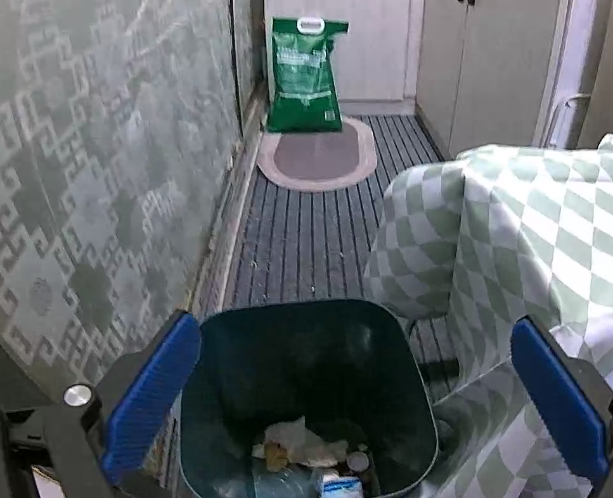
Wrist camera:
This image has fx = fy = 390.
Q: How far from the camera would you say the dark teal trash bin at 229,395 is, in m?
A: 0.470 meters
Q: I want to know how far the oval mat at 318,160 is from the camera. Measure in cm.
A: 121.4 centimeters
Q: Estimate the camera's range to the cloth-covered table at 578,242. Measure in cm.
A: 22.2 centimeters
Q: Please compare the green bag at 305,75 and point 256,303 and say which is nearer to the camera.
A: point 256,303
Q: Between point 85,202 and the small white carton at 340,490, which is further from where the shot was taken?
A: the small white carton at 340,490
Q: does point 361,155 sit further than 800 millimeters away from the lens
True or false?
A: true
